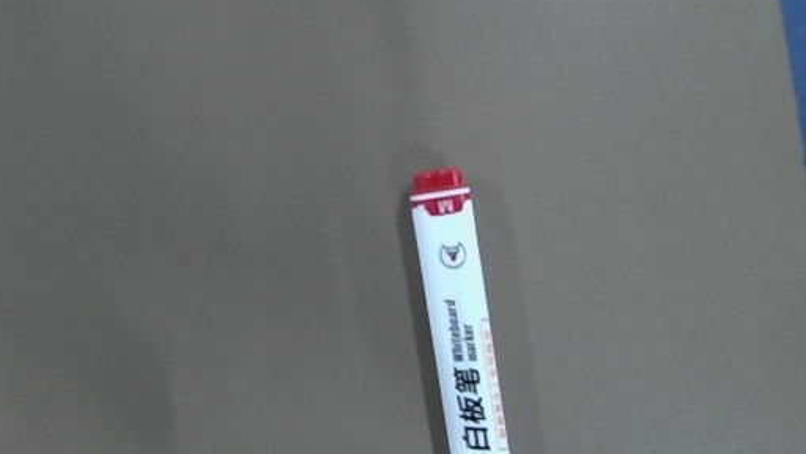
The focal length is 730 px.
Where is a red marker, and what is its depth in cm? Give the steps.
Location: (441, 196)
Edges: (440, 381), (496, 372)
Apparent span = √((496 - 440)² + (381 - 372)²) = 57 px
Real span ≈ 1.4 cm
Depth = focal length · real span / apparent span = 730 · 1.4 / 57 = 17.9 cm
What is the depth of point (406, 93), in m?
0.196
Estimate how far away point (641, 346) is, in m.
0.199
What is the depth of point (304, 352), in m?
0.194
